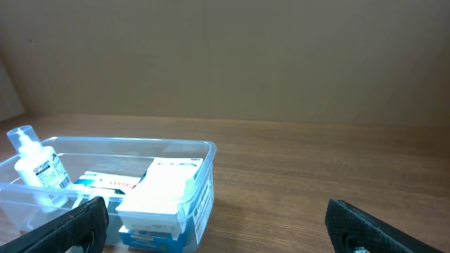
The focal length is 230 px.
To line the gripper up with the blue box located at (152,235), it needs to move three inches to the left.
The left-right offset of the container located at (126,140) with respect to the end effector is six inches to the left.
For the fingertips to be even with the white box located at (165,186), the arm must advance six inches.
In the gripper's forward direction, the gap from the tips to the blue box located at (152,235) measures four inches.
Compared with the fingertips, the white box located at (165,186) sits off to the side by three inches to the left.
To be level with the container located at (126,140), the gripper must still advance ten inches.
